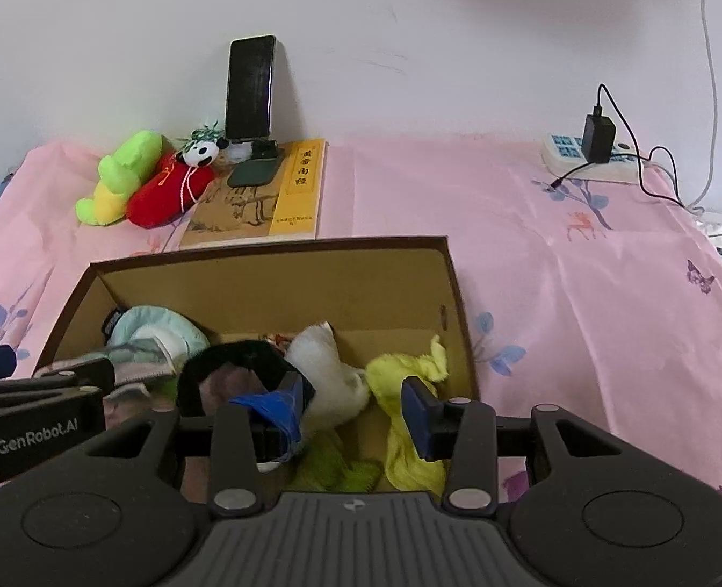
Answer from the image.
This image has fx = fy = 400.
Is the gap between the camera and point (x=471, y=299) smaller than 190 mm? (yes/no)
no
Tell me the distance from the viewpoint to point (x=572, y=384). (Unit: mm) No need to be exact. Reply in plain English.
Around 308 mm.
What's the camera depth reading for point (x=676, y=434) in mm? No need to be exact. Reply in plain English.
Maybe 257 mm.
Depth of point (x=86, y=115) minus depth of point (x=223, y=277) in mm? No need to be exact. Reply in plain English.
Point (x=86, y=115) is farther by 227 mm.
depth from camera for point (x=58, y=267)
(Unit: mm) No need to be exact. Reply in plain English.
Roughly 467 mm from the viewpoint.
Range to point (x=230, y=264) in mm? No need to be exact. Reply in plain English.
It's 310 mm away.
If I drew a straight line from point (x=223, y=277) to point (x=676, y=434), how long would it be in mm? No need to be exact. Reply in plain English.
Roughly 423 mm in a straight line.
